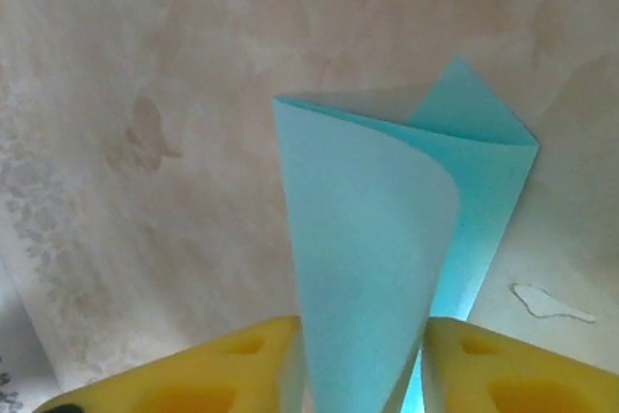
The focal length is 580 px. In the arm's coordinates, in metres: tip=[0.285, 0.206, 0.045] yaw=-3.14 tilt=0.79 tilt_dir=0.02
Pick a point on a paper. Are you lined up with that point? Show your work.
Paper: pixel (400, 208)
Where the gripper would land if lowered straight down: (478, 255)
Error right in the image ≈ -0.020 m
Error up in the image ≈ 0.003 m
Image right, in the arm's axes = (cos(yaw), sin(yaw)) = (cos(-3.14), sin(-3.14)) = (-1.000, -0.002)
Image up, in the arm's axes = (-sin(yaw), cos(yaw)) = (0.002, -1.000)
Move = error right × image right + error up × image up = -0.020 × (-1.000, -0.002) + 0.003 × (0.002, -1.000) = (0.020, -0.003) m
New position = tip + move = (0.285, 0.206) + (0.020, -0.003) = (0.305, 0.203) m
Length of the move = √(0.020² + (-0.003)²) = 0.02022 m
Lined up (within 0.02 m)? 0.02022 ≥ 0.02, so no
